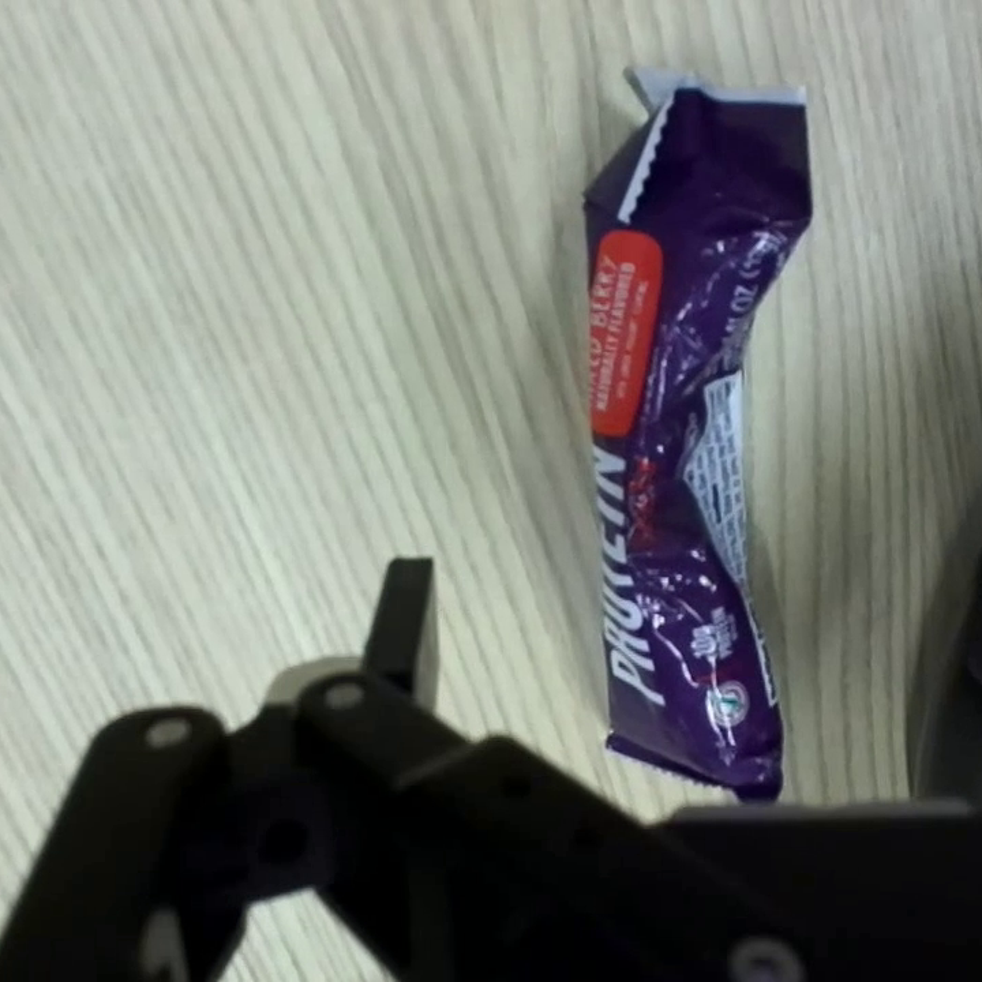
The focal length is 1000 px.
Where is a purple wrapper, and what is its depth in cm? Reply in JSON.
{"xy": [681, 450], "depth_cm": 18.3}
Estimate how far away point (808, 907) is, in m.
0.085
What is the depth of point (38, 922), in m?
0.084
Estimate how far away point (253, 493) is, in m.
0.210
